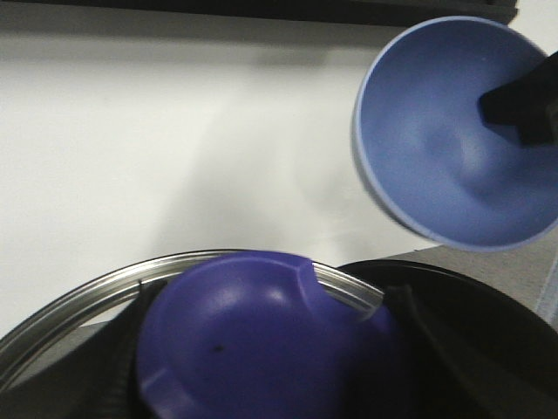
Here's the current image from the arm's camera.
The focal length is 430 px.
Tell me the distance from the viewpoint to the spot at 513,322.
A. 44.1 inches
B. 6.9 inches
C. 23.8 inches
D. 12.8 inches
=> D
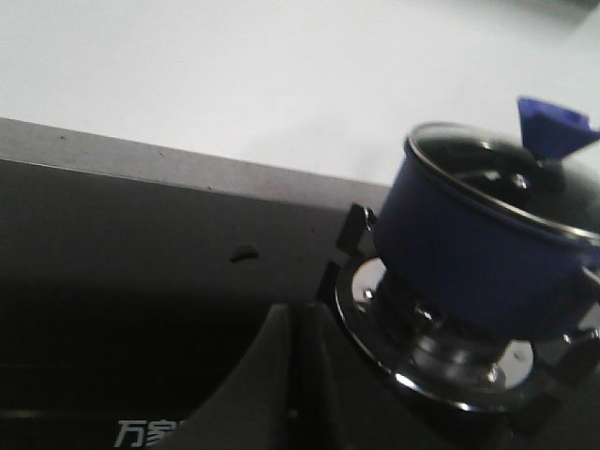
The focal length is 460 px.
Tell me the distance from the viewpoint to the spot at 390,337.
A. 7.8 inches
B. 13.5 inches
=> B
